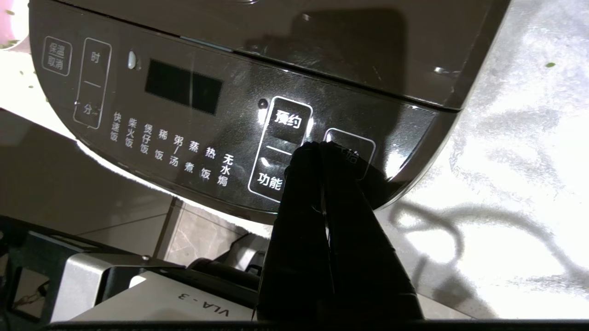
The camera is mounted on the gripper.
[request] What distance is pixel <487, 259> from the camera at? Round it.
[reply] 29 cm
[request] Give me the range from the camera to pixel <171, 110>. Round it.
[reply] 17 cm
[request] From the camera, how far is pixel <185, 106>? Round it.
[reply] 16 cm
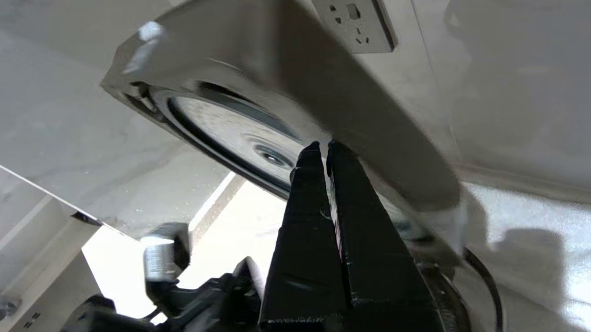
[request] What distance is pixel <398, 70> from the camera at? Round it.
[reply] 43 cm
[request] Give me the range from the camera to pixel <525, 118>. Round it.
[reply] 36 cm
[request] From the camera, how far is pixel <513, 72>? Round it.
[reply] 32 cm
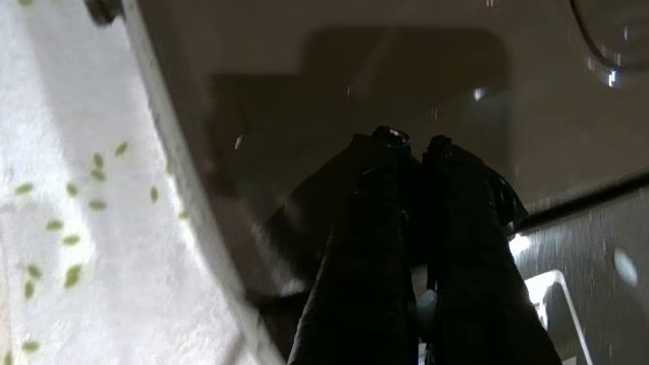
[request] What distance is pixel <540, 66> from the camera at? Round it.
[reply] 19 cm
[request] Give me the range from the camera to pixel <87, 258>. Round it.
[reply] 35 cm
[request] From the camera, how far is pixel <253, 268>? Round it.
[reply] 17 cm
